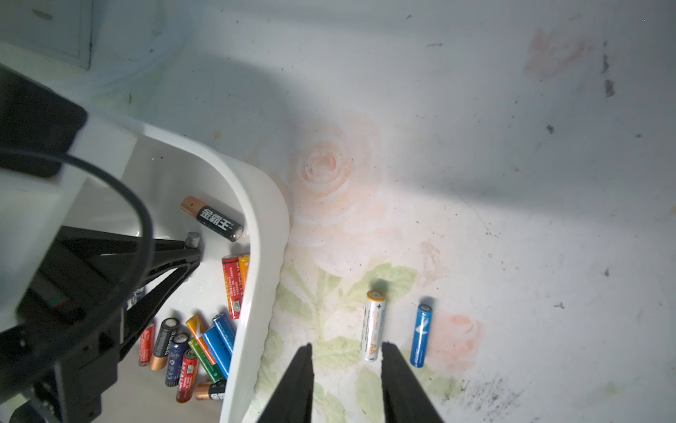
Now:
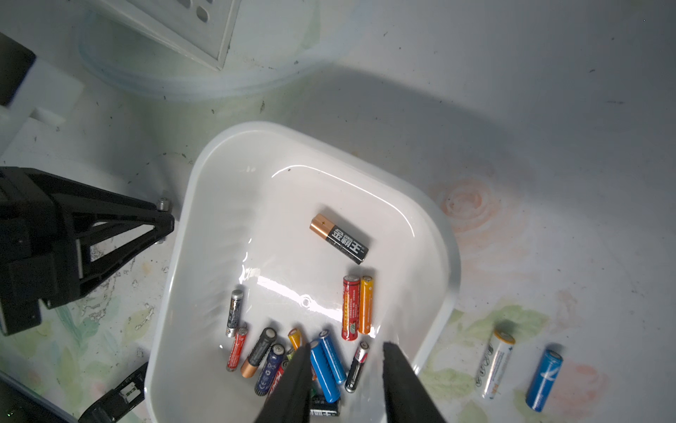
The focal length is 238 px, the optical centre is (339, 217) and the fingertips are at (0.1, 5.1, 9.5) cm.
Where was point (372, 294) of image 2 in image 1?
[247, 269]
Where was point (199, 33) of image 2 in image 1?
[42, 33]
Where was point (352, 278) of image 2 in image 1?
[231, 256]
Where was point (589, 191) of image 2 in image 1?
[429, 138]
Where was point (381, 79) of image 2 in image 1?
[227, 55]
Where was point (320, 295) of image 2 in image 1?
[212, 279]
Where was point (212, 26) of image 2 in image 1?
[59, 25]
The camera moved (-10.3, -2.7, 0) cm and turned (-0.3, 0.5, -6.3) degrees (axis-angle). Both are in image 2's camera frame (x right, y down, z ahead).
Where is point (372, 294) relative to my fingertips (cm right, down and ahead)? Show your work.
Match in image 1: (247, 269)
Lens distortion: small
Without the rotation = (247, 269) rotated by (0.3, -0.5, 6.3) degrees = (240, 257)
Parallax in x = 240 − 372 = -132 px
Pixels from centre = 240 − 339 = -99 px
Depth = (focal length × move right − pixels from centre × move ahead) / parallax = (238 × (-10.3) − (-99) × 0) / (-132) = (-2451.4 − 0) / (-132) = -2451.4 / (-132) = 18.6 cm
Right of the camera ≈ 2.6 cm
Down from the camera ≈ 5.6 cm
Offset = (right, down, depth) − fingertips = (2.6, 5.6, 18.6) − (0.1, 5.1, 9.5) = (2.5, 0.5, 9.1) cm
Is that point where the fingertips would close? no
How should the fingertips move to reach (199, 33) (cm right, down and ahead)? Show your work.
Match in image 1: (42, 33)
Lens distortion: small
Without the rotation = (42, 33) rotated by (0.3, -0.5, 6.3) degrees = (58, -3)
Parallax in x = 58 − 199 = -141 px
Pixels from centre = 58 − 339 = -281 px
Depth = (focal length × move right − pixels from centre × move ahead) / parallax = (238 × (-10.3) − (-281) × 0) / (-141) = (-2451.4 − 0) / (-141) = -2451.4 / (-141) = 17.4 cm
Right of the camera ≈ -10.3 cm
Down from the camera ≈ -12.6 cm
Offset = (right, down, depth) − fingertips = (-10.3, -12.6, 17.4) − (0.1, 5.1, 9.5) = (-10.4, -17.7, 7.9) cm
Is that point where the fingertips would close? no
